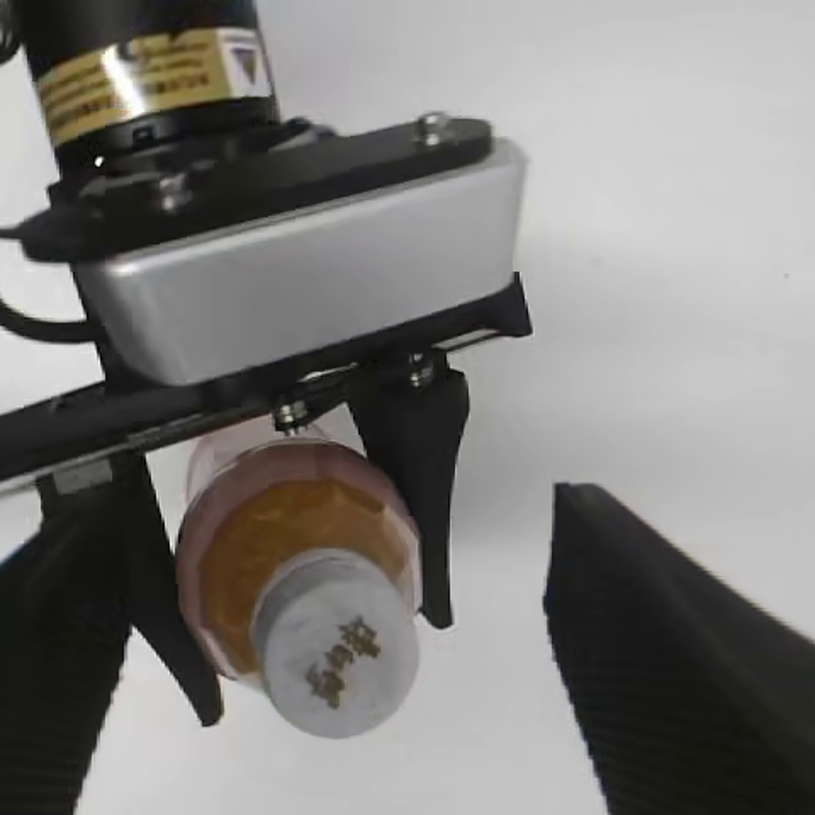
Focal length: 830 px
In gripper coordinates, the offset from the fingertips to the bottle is 0.9 cm left, 2.9 cm down and 3.4 cm forward.
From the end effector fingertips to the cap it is 3.6 cm.
